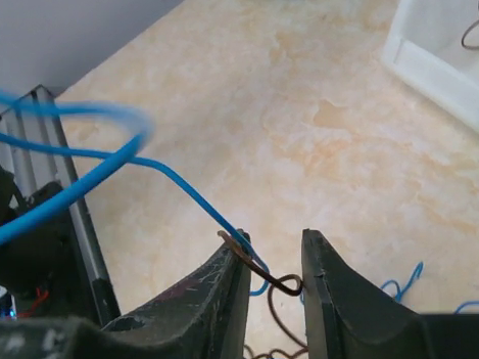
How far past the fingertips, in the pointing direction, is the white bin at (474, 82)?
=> approx. 16.2 cm
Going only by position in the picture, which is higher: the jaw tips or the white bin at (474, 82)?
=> the white bin at (474, 82)
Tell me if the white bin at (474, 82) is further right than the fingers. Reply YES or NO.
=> YES
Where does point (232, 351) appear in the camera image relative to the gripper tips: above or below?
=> below
